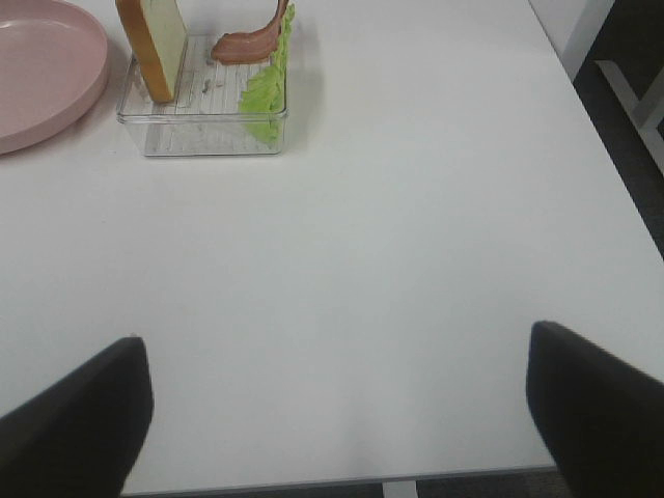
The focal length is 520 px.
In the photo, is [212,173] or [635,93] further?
[635,93]

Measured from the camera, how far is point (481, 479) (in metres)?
0.330

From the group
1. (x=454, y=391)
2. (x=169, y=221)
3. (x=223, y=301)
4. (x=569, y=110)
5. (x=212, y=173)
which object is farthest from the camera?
(x=569, y=110)

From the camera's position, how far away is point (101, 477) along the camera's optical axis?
0.096 meters

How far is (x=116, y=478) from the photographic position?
0.103 metres

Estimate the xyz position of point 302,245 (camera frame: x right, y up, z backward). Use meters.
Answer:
(-0.023, -0.011, -0.395)

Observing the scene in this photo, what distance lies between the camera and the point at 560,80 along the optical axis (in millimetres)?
517

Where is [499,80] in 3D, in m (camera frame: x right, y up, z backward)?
(0.165, 0.148, -0.514)

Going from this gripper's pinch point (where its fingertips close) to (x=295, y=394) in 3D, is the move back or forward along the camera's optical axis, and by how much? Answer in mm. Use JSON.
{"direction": "forward", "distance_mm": 211}

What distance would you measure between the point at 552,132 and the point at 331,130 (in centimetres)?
20.1

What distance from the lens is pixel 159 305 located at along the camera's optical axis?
0.363 m

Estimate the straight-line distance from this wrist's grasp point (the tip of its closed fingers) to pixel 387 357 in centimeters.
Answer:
23.6

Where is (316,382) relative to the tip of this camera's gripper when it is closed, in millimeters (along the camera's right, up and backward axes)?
(-10, -67, -216)

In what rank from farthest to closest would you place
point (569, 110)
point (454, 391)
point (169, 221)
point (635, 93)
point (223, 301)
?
1. point (635, 93)
2. point (569, 110)
3. point (169, 221)
4. point (223, 301)
5. point (454, 391)

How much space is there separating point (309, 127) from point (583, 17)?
11.64 inches

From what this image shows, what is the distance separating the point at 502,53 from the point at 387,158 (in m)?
0.196

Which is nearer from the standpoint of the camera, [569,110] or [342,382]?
[342,382]

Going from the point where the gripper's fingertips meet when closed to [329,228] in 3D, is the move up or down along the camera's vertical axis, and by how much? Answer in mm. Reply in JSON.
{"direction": "up", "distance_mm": 33}

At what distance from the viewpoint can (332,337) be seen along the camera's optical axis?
0.354 meters

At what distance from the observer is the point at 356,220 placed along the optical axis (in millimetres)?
411

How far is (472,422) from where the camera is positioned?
0.325 meters

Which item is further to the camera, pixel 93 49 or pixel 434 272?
pixel 93 49

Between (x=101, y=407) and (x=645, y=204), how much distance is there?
4.805ft

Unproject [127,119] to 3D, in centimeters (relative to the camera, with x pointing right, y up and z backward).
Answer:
(-15.7, 8.5, -40.0)

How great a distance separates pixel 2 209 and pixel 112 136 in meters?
0.104

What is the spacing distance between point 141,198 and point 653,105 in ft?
4.612

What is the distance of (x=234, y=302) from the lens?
0.367 metres
